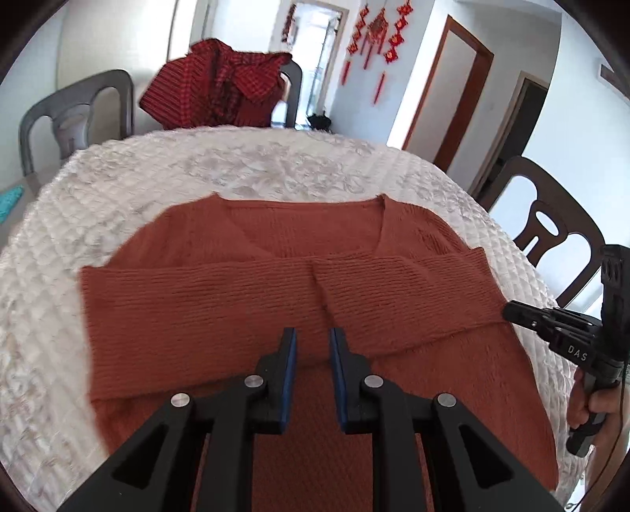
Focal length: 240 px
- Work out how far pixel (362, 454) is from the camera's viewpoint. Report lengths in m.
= 0.100
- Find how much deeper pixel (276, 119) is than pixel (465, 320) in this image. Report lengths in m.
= 0.478
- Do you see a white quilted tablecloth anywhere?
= yes
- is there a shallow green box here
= no
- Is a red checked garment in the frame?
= yes
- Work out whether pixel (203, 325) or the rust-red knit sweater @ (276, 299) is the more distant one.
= rust-red knit sweater @ (276, 299)
